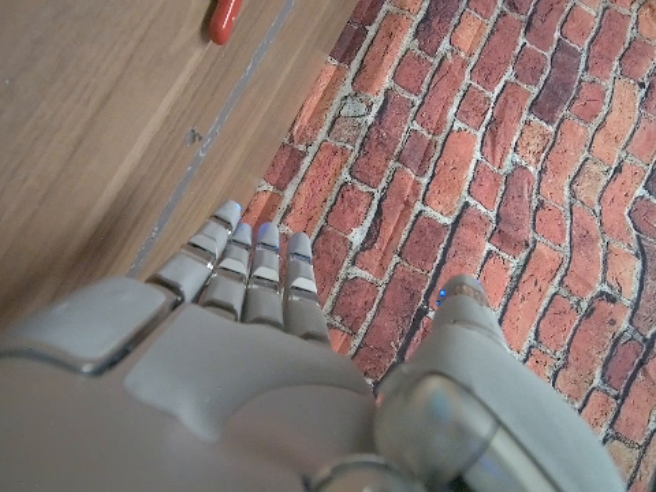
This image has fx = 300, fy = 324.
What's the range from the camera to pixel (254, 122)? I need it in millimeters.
I'd say 361 mm.
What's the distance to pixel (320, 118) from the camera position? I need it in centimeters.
Roughly 57.8 cm.
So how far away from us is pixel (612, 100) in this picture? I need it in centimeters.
Its depth is about 69.8 cm.
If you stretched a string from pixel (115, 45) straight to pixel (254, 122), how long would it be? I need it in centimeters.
Around 23.4 cm, point to point.
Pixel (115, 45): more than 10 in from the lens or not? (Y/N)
N
